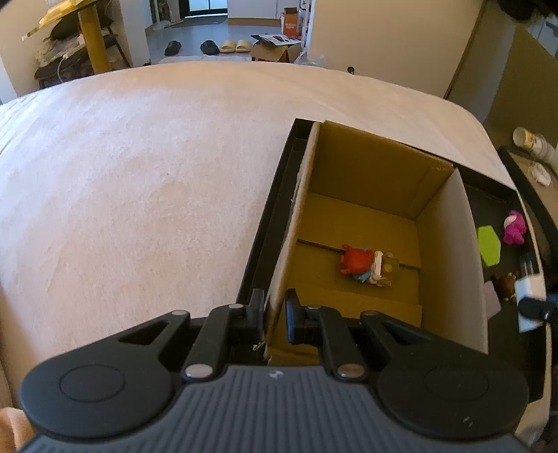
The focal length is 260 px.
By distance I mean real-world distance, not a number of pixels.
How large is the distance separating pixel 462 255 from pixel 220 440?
0.724 ft

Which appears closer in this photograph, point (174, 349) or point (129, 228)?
point (174, 349)

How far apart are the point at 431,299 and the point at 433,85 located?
5.521ft

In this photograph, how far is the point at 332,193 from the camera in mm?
283

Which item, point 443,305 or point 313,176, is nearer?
point 443,305

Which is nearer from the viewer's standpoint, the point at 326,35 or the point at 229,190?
the point at 229,190

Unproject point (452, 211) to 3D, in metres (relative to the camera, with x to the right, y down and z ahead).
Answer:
(0.167, -0.022, 0.204)

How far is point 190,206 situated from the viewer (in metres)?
0.292

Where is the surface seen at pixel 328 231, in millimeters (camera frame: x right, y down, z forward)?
(56, -3, 271)

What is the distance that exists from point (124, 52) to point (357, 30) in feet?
4.699

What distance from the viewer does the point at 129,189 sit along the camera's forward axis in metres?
0.303

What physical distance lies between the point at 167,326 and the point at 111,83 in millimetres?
688

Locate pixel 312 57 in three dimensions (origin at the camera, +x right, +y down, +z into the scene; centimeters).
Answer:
(20.4, -98.8, 119.8)

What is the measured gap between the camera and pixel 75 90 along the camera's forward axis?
0.479 metres

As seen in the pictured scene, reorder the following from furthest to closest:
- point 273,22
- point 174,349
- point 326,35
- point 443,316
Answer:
point 273,22 > point 326,35 > point 443,316 > point 174,349

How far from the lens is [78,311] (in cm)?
21.6

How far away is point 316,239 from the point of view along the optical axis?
0.267 metres

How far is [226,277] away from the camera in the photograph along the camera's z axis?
0.820 feet

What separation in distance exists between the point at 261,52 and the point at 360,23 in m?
0.593

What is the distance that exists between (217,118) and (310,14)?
127.9 centimetres

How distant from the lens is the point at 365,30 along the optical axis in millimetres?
1049

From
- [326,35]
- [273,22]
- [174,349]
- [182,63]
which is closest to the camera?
[174,349]

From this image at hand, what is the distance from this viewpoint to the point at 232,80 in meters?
0.460
